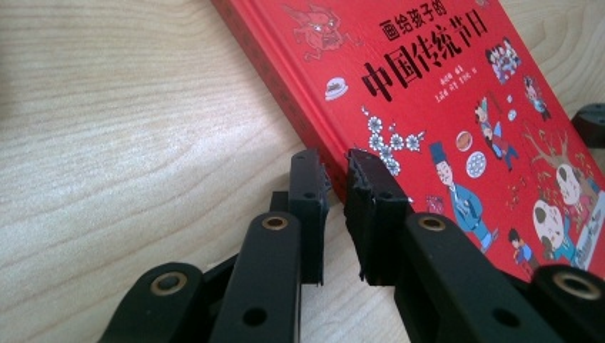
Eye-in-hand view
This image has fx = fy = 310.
The surface at (497, 69) is farther from the camera than the surface at (281, 245) by eleven centimetres.
Checking the surface at (310, 303) against the surface at (29, 302), the farther from the camera turns out to be the surface at (310, 303).
The distance between the lens and the surface at (33, 192) is eight centimetres.
The camera is separated from the surface at (221, 180) by ten centimetres.
The z-distance from the camera to the surface at (390, 245) is seven centimetres.
